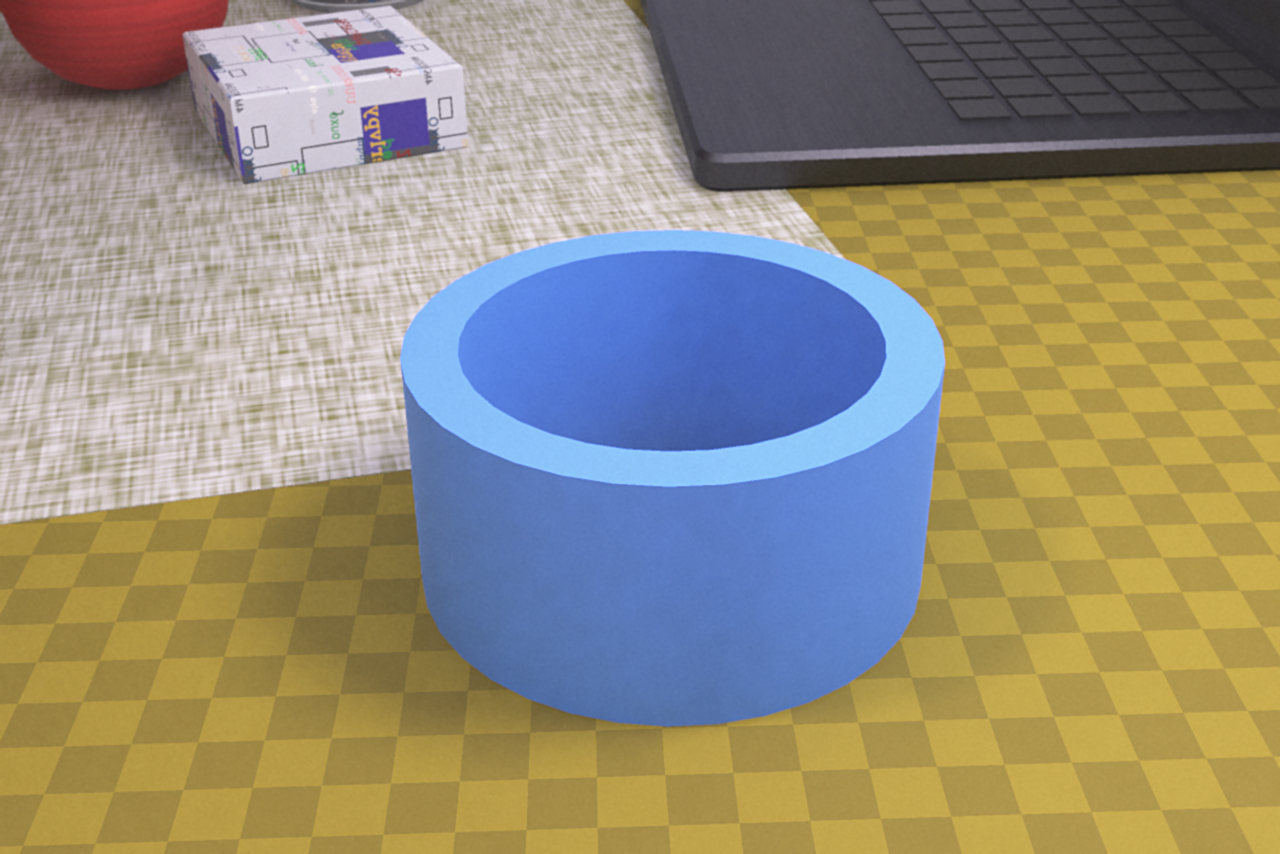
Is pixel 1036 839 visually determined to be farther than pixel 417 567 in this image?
No

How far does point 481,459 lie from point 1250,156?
1.036 ft

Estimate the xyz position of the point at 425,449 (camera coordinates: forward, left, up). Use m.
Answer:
(0.257, 0.036, -0.004)

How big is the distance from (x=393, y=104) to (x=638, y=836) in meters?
0.296

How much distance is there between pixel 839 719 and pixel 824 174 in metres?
0.233

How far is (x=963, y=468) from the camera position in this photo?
325 millimetres

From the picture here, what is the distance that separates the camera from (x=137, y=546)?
11.93 inches

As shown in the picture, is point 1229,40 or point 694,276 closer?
point 694,276

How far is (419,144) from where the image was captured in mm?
481

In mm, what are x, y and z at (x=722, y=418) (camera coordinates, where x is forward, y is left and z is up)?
(324, -17, 2)

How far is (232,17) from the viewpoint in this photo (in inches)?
24.30

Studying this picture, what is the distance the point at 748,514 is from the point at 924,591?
6.6 cm

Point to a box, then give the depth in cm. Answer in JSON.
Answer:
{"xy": [325, 92], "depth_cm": 46.1}

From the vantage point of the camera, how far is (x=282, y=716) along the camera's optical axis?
260 mm

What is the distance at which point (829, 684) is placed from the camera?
0.862 ft

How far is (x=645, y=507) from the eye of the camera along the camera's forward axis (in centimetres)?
23.4

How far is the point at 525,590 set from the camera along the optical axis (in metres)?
0.251

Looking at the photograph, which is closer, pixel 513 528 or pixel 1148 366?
pixel 513 528
